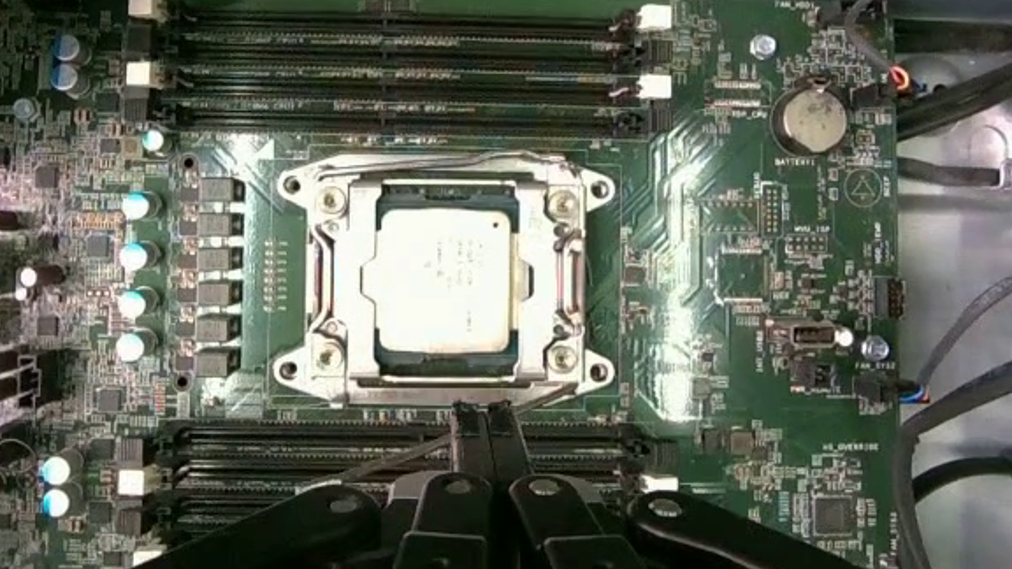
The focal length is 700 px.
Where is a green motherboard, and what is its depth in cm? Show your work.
Position in the image: (735, 292)
Edges: (41, 290), (896, 258)
Size in the image = sqrt((896 - 41)^2 + (290 - 258)^2) = 856 px
True size ≈ 26.9 cm
Depth = focal length * true size / size in the image = 700 * 26.9 / 856 = 22.0 cm
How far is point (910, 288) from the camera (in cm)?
23.7
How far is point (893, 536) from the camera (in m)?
0.217
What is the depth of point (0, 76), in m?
0.215
